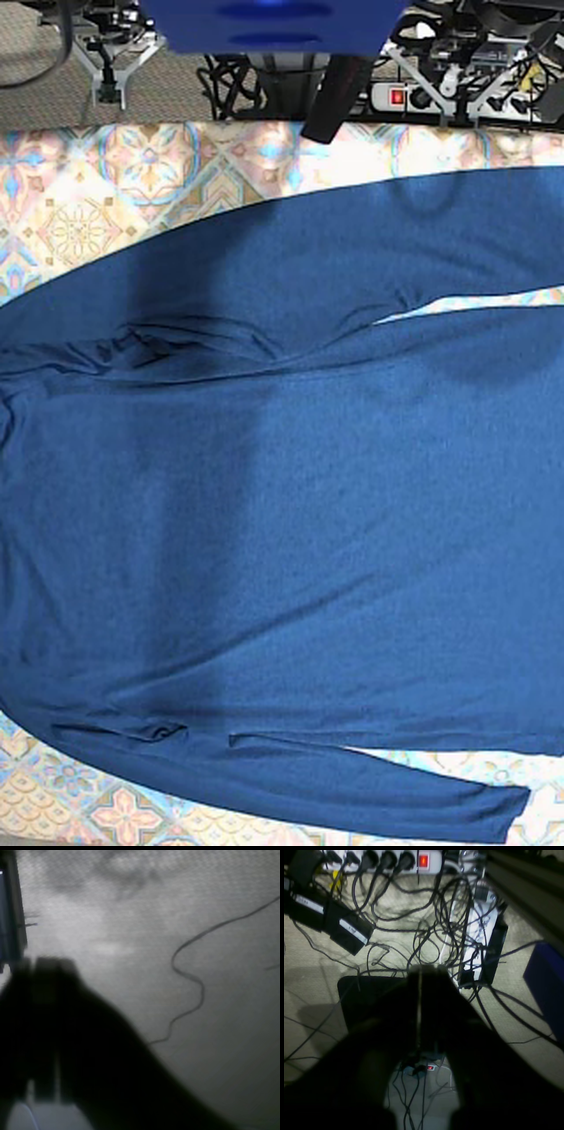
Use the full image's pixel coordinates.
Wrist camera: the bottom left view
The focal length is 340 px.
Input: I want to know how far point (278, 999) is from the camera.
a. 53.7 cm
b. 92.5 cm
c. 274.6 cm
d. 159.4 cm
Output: b
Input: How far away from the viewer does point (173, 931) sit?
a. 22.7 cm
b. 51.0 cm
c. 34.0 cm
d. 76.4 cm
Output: d
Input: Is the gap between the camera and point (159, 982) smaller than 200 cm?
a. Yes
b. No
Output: a
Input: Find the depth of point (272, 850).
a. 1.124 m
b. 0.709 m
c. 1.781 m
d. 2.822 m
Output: b
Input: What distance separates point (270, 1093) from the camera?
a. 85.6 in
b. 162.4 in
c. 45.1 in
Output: c
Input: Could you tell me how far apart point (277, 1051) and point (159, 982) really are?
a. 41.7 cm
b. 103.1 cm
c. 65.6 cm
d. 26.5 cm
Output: a
